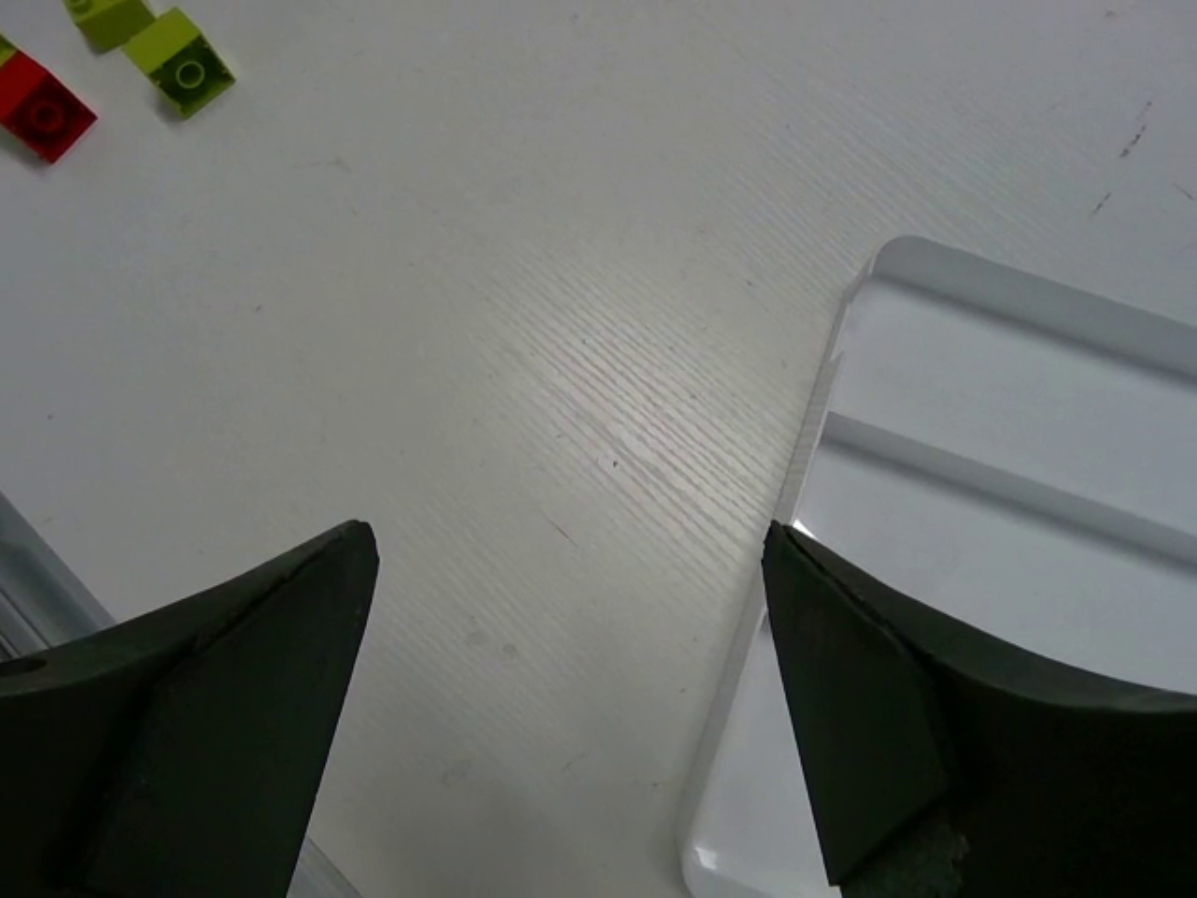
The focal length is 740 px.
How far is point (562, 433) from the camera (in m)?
0.315
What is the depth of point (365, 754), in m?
0.291
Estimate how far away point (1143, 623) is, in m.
0.291
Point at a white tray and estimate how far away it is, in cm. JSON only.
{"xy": [995, 457], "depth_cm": 30.6}
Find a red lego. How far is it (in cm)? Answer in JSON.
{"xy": [43, 113], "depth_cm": 33.2}
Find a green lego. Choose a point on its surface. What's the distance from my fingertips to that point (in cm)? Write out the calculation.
Where the fingertips would meet: at (567, 541), depth ~ 14.9 cm
Green lego: at (169, 51), depth ~ 32.0 cm
Forward = object depth - fingertip depth = 32.0 - 14.9 = 17.1 cm
Right of the fingertips ~ -18.4 cm
Down from the fingertips ~ -19.7 cm
Straight-line distance = sqrt(forward**2 + right**2 + down**2) = sqrt(17.1**2 + (-18.4)**2 + (-19.7)**2) = 31.9 cm
